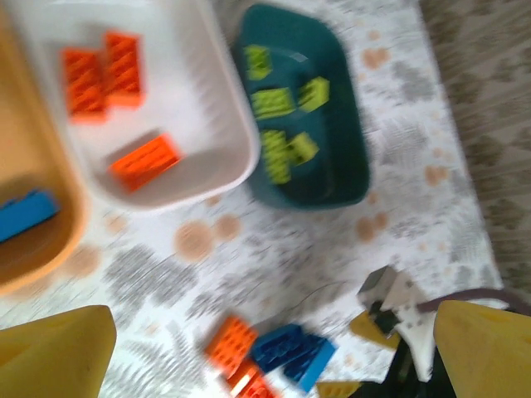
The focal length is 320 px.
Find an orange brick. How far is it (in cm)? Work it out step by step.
Location: (235, 337)
Endpoints: (215, 336), (244, 356)
Size in pixels = sqrt((244 - 215)**2 + (356 - 336)**2) = 35 px
True size ~ 3.6 cm
Distance = focal length * true size / size in pixels = 320 * 3.6 / 35 = 32.9 cm
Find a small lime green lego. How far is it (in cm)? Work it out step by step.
Location: (316, 91)
Endpoints: (306, 83), (322, 105)
Size in pixels = sqrt((322 - 306)**2 + (105 - 83)**2) = 27 px
True size ~ 3.6 cm
Distance = focal length * true size / size in pixels = 320 * 3.6 / 27 = 42.7 cm
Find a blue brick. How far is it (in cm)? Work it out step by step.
Location: (21, 215)
Endpoints: (17, 200), (30, 227)
Size in pixels = sqrt((30 - 17)**2 + (227 - 200)**2) = 30 px
True size ~ 2.2 cm
Distance = focal length * true size / size in pixels = 320 * 2.2 / 30 = 23.5 cm
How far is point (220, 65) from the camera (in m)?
0.330
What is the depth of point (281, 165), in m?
0.392
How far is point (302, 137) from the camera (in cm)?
40.2
